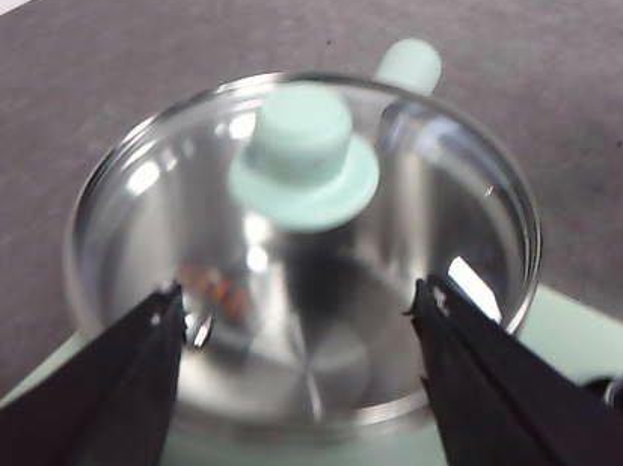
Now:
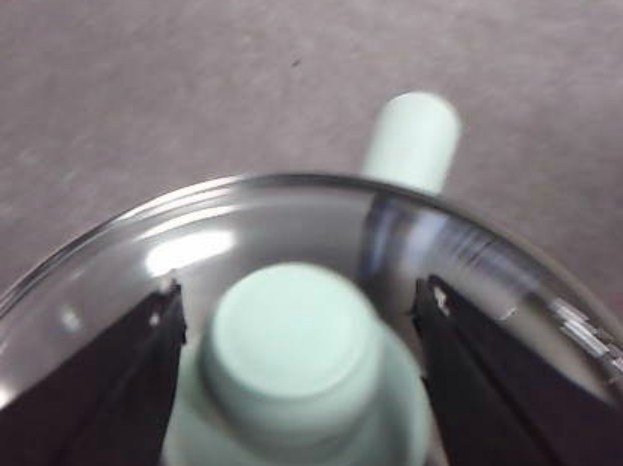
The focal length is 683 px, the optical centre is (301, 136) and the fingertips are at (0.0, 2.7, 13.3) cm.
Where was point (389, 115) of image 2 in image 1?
[391, 53]
